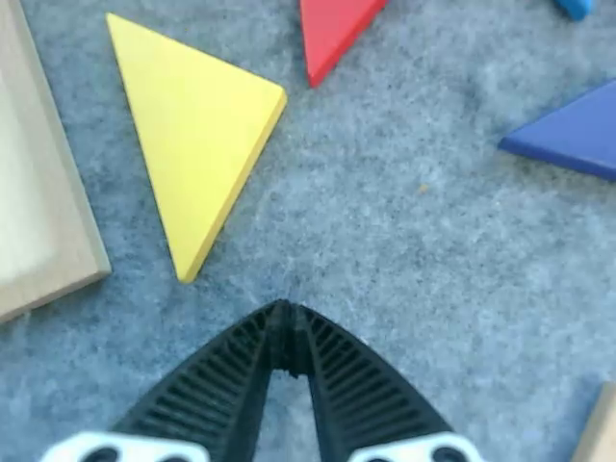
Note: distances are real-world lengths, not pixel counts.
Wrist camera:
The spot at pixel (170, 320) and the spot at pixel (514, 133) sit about 12.2 cm from each other.
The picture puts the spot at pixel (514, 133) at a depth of 13.1 cm.
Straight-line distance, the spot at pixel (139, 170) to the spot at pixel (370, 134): 7.9 cm.
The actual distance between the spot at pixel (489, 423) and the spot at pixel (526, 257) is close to 5.1 cm.
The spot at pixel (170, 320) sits 14.0 cm from the camera.
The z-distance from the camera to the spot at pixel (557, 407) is 12.8 cm.
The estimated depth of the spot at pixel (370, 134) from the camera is 14.4 cm.
